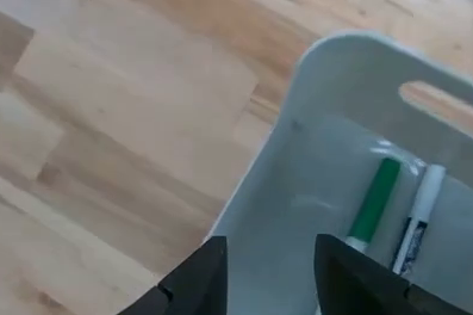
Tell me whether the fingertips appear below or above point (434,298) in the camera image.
In the camera image, the fingertips are above point (434,298).
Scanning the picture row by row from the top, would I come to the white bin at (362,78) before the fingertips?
Yep.
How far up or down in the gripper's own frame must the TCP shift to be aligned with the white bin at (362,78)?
It's 4.0 cm up.
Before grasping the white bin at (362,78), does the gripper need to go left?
nope
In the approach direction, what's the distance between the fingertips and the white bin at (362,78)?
Close to 7.5 cm.
